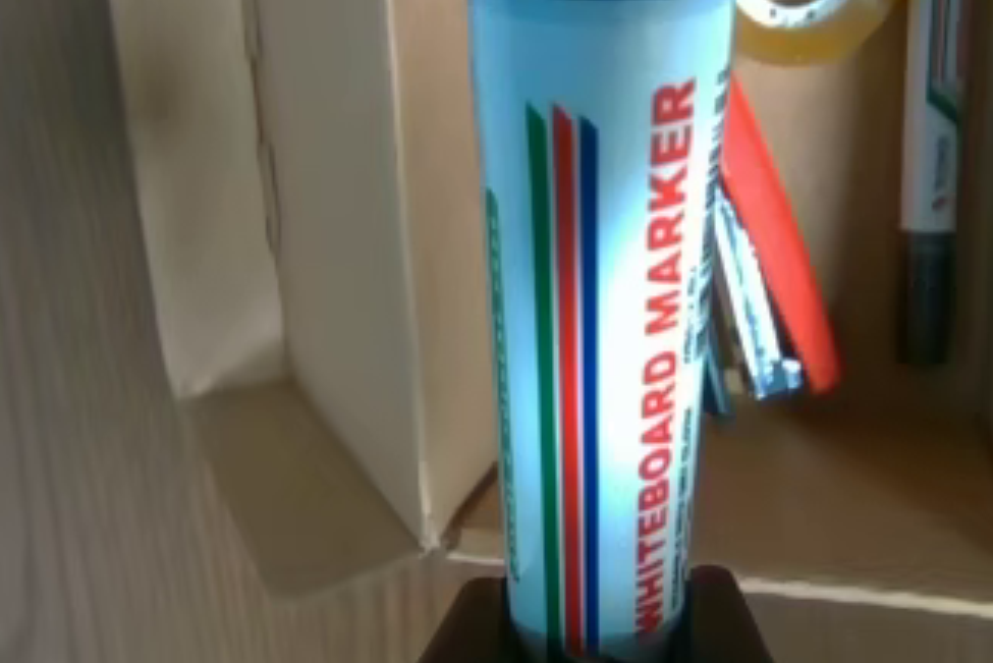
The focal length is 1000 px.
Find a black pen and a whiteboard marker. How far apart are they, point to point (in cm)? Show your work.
Black pen: pixel (933, 96), depth ~ 26.0 cm
Whiteboard marker: pixel (597, 249), depth ~ 6.3 cm
Offset in the image plane ~ 10.4 cm
Depth offset = 26.0 - 6.3 = 19.7 cm
Straight-line distance = sqrt(offset in the image plane**2 + depth offset**2) = sqrt(10.4**2 + 19.7**2) = 22.3 cm
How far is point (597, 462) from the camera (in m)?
0.07
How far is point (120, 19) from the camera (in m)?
0.33
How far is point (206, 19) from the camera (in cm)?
32.0
